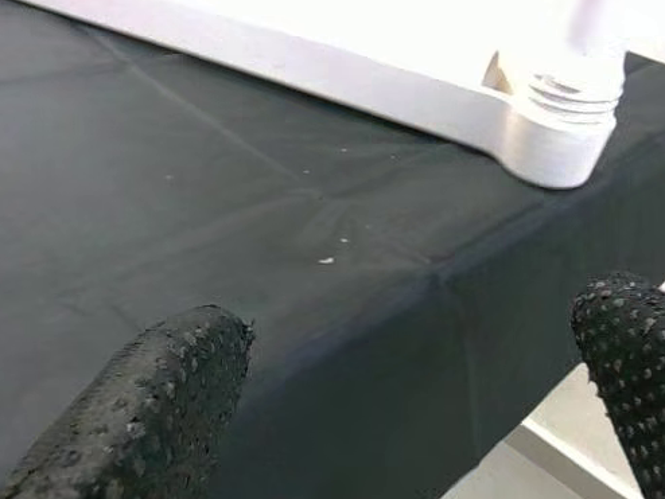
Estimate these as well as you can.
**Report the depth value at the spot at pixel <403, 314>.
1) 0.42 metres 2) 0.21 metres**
2

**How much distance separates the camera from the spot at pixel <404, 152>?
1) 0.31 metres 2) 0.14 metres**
1

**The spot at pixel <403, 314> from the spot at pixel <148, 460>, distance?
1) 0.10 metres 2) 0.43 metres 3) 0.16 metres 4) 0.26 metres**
3

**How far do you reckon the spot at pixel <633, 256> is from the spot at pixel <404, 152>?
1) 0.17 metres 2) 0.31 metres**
1

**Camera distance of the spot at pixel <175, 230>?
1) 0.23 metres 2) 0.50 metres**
1

